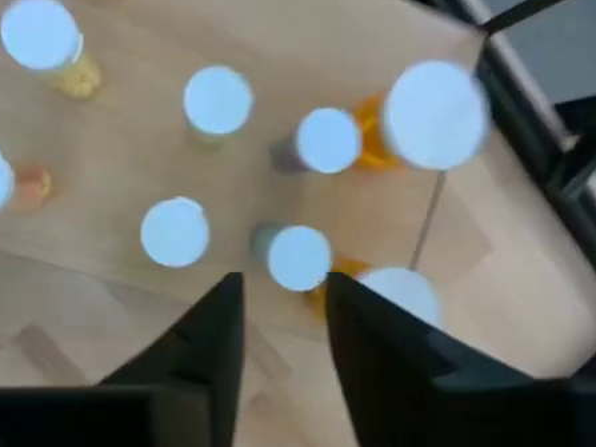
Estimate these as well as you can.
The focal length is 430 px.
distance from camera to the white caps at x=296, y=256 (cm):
17.5
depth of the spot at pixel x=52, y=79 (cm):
20.1
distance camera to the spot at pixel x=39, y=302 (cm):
24.7
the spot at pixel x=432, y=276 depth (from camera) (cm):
31.0
